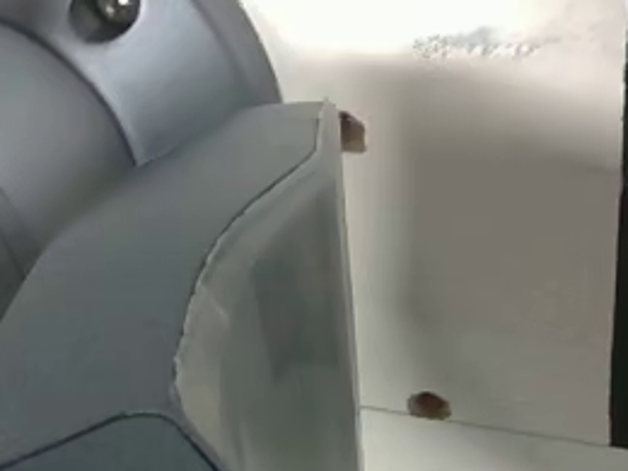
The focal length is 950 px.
Pixel (617, 170) — depth? Answer in a sentence.
Answer:
It's 16.8 centimeters away.
Distance from camera: which is greater, pixel (37, 438) or pixel (382, 102)? Answer in a sentence.
Answer:
Pixel (382, 102) is farther.
How much greater is the camera distance to pixel (450, 327) than to pixel (561, 136)? Tell me briefly.
Answer:
By about 3.3 centimeters.
Compared with pixel (450, 22), is pixel (105, 358) closer to the camera?
Answer:
Yes.
